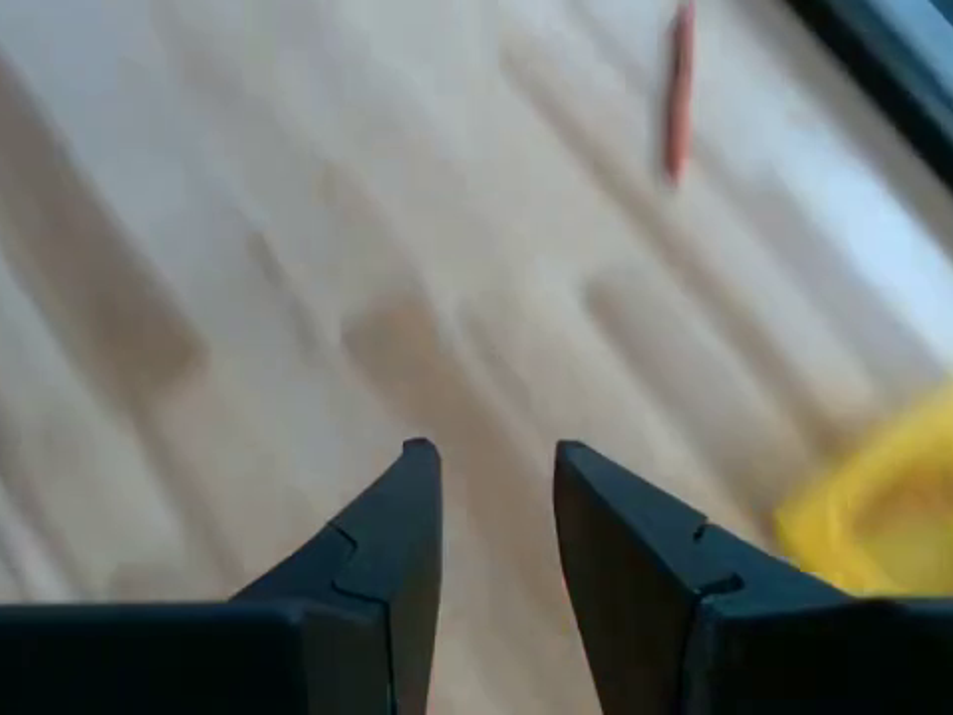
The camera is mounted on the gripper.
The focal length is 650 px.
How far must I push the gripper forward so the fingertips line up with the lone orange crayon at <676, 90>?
I'd say 22.9 centimeters.
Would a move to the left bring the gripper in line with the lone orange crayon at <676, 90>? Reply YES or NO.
NO
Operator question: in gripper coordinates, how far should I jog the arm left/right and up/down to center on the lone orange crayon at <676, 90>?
You'd move 9.6 centimeters to the right and 6.7 centimeters up.
